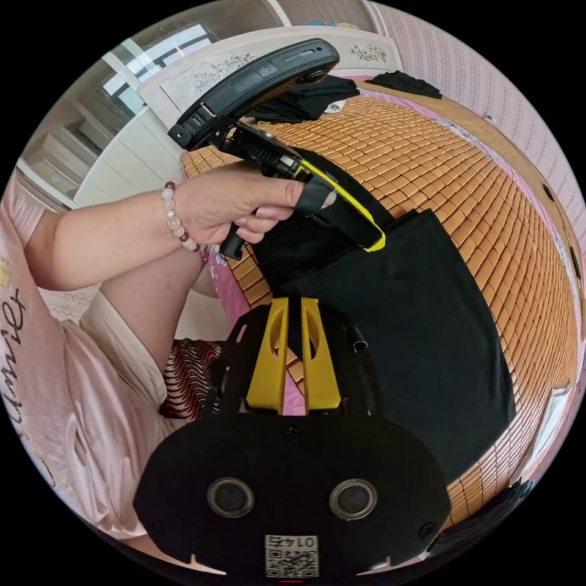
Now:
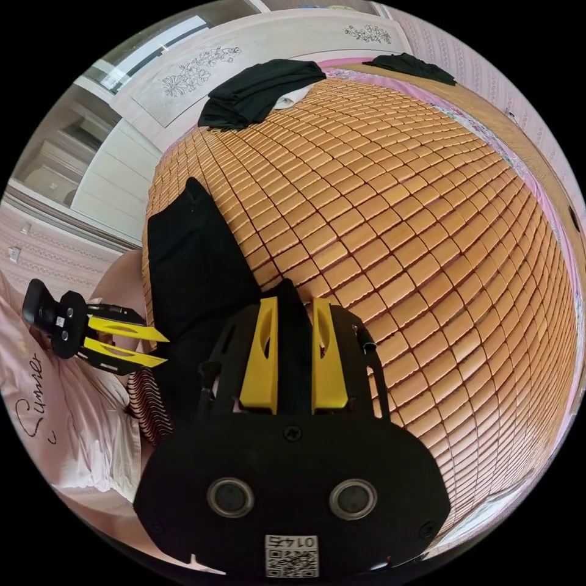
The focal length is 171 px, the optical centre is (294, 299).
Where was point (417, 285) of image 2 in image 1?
[467, 213]
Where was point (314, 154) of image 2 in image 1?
[381, 144]
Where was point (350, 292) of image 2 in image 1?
[440, 214]
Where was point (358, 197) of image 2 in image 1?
[421, 170]
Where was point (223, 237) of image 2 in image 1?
[344, 178]
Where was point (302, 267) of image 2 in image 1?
[409, 201]
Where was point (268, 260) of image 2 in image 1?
[384, 196]
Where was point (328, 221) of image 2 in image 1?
[411, 180]
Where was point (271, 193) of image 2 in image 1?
[363, 162]
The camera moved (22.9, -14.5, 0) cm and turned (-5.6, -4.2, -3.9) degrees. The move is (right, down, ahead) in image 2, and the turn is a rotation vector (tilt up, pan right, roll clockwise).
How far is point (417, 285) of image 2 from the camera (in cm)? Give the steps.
Same point in image 1: (467, 213)
Lens distortion: too large to triangulate
Depth by eye: about 15.9 cm
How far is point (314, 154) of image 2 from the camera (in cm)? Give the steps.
Same point in image 1: (381, 144)
Lens distortion: too large to triangulate
Depth by eye: about 23.1 cm
